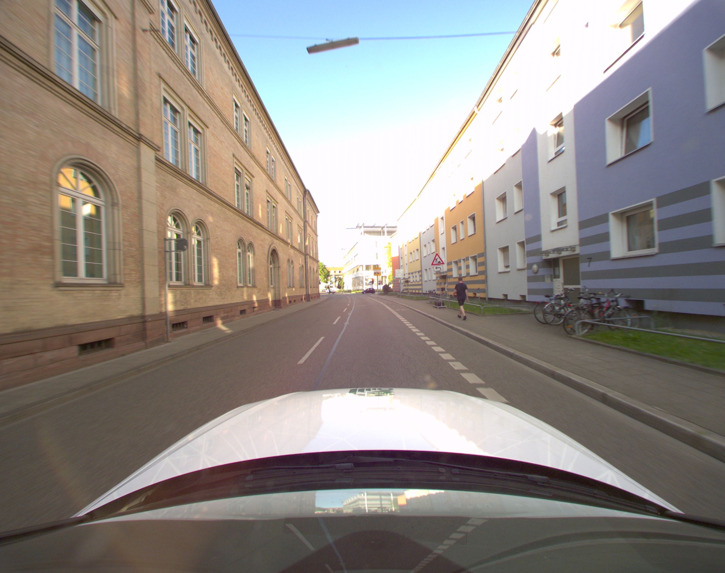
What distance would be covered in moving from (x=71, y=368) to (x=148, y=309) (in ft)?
7.90

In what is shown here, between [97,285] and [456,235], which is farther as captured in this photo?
[456,235]

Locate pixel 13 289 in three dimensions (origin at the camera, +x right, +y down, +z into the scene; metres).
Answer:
(-6.27, 0.08, 4.81)

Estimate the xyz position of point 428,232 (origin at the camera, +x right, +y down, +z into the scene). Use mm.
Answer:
(6627, -5692, 29690)

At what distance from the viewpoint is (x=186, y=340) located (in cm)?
866

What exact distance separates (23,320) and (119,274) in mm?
2215

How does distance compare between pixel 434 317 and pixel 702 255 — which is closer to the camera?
pixel 702 255

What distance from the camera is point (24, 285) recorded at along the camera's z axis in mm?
4975

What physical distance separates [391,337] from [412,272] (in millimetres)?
29625

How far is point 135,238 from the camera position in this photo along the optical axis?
24.6ft

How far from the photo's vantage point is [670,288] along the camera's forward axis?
6.50 meters

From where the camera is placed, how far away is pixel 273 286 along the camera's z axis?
22360mm

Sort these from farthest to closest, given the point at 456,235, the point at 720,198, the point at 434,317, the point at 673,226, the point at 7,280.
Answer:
the point at 456,235, the point at 434,317, the point at 673,226, the point at 720,198, the point at 7,280

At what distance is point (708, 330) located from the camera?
5.84 m

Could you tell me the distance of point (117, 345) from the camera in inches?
265

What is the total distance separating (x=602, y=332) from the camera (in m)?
6.11

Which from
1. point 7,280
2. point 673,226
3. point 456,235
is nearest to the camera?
point 7,280

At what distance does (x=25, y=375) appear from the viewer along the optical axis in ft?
15.9

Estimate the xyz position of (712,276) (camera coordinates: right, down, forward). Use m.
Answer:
(7.23, -0.18, 5.68)

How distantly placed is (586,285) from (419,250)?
25022 millimetres

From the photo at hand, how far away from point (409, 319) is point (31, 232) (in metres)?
11.1

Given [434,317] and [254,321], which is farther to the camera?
[254,321]

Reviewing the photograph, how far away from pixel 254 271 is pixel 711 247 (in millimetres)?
18450
